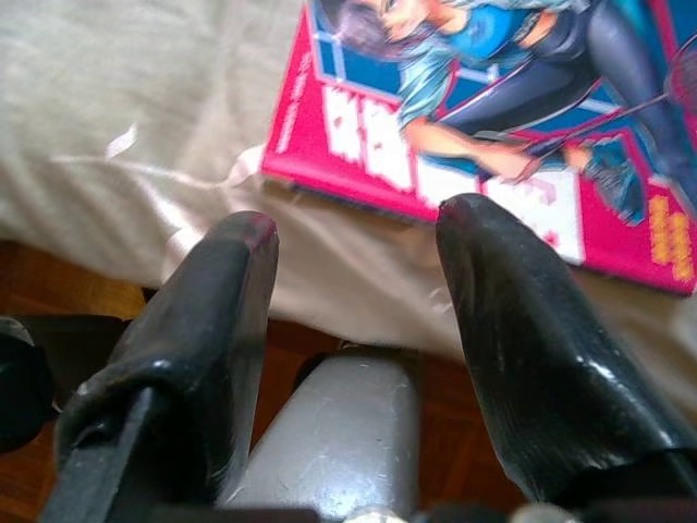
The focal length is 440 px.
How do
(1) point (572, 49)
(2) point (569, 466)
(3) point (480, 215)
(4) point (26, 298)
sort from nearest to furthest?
(2) point (569, 466) < (3) point (480, 215) < (1) point (572, 49) < (4) point (26, 298)

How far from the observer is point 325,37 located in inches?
7.90

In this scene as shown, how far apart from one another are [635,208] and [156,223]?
0.762ft

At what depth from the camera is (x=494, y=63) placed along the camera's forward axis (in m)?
0.19

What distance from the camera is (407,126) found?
0.650ft

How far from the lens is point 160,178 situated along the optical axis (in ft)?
0.73

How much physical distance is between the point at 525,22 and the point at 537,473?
0.20 metres

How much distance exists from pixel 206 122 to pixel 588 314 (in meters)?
0.20

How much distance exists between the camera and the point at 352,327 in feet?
0.77

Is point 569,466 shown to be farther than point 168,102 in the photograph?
No

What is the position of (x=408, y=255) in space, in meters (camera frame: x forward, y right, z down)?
(0.213, 0.032, -0.001)

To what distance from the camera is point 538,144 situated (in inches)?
7.56

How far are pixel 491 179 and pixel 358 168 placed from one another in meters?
0.06

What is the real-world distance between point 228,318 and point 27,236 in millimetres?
260

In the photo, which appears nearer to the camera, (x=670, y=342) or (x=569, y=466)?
(x=569, y=466)

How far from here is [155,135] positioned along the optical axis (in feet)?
0.72

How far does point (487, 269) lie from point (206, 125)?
0.18m

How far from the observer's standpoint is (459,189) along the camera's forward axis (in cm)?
19.5

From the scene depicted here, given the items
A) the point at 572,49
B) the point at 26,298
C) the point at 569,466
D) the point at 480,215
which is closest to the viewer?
the point at 569,466

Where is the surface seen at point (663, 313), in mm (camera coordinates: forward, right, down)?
(202, 151, 26)

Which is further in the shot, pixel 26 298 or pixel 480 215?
pixel 26 298

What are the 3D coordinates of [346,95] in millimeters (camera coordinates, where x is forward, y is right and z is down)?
(201, 1, -76)

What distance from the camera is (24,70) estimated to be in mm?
217
